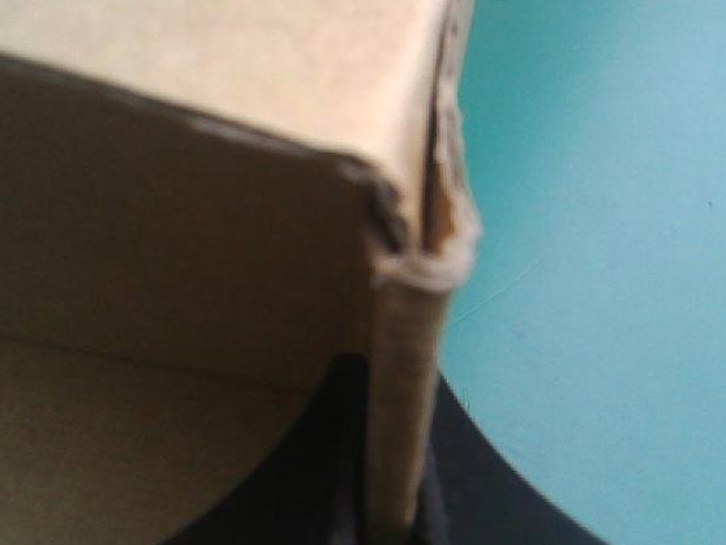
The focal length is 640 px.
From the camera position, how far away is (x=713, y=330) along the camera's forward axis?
25.9 centimetres

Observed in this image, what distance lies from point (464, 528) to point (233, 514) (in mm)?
25

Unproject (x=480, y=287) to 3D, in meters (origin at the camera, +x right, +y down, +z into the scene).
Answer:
(0.050, 0.006, 0.275)

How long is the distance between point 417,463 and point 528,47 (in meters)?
0.338

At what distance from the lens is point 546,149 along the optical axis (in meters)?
0.322

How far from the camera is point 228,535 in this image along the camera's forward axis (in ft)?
0.221

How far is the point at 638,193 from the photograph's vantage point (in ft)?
0.993

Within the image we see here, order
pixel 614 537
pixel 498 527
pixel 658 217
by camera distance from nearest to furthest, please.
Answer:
pixel 498 527
pixel 614 537
pixel 658 217

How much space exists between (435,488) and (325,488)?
0.043 feet

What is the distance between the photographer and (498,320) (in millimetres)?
265

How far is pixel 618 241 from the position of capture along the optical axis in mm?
287

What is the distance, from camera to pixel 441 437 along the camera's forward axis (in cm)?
9.0

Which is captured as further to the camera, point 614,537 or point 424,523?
point 614,537

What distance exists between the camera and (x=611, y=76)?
352mm

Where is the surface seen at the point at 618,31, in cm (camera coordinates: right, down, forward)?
(15.2, -14.3, 37.5)

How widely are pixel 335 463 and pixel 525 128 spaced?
0.282 metres

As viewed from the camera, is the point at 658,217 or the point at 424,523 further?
the point at 658,217

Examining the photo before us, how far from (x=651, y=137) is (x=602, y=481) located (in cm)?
18.3

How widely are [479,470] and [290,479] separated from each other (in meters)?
0.023

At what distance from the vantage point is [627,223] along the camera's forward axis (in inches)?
11.52

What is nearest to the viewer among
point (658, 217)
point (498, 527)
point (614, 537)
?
point (498, 527)

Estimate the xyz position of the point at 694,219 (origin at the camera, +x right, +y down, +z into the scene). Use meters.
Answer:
(0.151, -0.024, 0.293)

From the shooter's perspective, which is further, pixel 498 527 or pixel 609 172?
pixel 609 172
